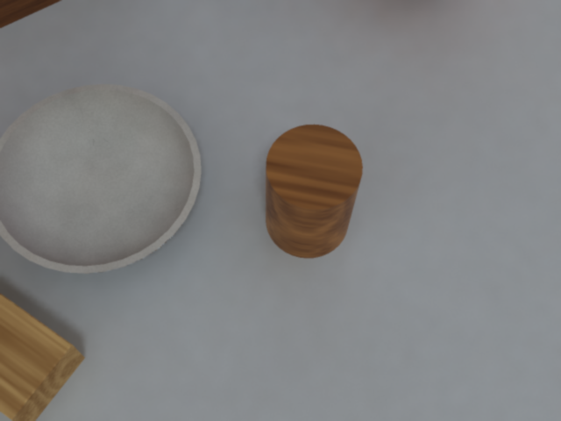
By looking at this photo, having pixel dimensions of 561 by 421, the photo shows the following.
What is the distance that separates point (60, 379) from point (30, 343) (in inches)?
0.78

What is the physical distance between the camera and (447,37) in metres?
0.354

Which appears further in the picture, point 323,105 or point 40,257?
point 323,105

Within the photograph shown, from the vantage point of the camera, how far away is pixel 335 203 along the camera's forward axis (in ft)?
0.851

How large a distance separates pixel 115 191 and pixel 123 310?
0.174 ft

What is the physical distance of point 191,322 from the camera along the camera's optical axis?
0.289 meters

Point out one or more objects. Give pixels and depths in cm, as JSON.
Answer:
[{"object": "cylinder", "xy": [311, 189], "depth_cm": 26.1}]

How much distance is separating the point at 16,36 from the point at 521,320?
0.888 feet

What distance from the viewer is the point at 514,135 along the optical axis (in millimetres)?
331

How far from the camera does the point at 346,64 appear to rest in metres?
0.346

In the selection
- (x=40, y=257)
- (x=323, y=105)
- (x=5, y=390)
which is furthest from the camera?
(x=323, y=105)

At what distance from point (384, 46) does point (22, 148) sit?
0.584ft

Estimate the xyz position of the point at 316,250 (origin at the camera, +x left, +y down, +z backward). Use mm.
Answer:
(-15, 17, -295)

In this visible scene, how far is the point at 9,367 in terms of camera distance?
258 mm

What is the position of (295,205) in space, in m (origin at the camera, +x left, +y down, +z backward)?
(-0.006, -0.002, -0.259)

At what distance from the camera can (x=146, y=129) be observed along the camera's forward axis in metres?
0.317

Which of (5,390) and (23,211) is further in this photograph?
(23,211)

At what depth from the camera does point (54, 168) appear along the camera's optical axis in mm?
313
